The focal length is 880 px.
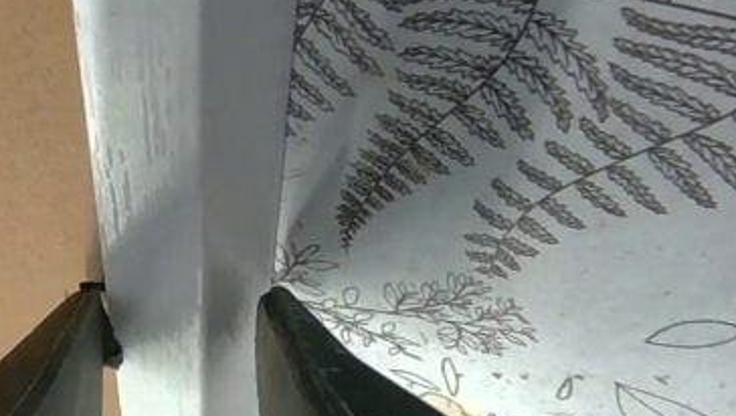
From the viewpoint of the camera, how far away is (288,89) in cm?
12.5

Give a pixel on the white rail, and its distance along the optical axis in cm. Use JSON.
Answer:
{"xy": [178, 3], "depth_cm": 9.7}

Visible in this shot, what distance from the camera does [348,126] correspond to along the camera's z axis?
0.420 feet

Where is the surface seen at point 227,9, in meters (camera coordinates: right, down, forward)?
(-0.017, -0.023, 0.101)

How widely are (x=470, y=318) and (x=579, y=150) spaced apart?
39 mm

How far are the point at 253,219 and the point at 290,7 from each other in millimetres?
34

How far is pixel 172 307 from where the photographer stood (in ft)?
0.440

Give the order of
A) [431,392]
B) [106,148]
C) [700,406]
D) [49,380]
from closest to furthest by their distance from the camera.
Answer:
[49,380], [106,148], [700,406], [431,392]

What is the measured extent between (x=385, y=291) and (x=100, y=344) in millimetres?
48

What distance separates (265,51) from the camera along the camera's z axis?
114mm

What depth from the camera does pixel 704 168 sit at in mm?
113

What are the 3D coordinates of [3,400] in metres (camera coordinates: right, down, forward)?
(-0.038, 0.020, 0.087)

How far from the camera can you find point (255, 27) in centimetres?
10.9

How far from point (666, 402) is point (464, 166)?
4.9 centimetres

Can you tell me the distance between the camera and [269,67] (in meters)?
0.117

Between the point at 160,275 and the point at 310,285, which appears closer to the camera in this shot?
the point at 160,275

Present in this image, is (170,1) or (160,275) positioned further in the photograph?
(160,275)

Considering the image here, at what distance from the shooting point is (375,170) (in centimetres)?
13.2
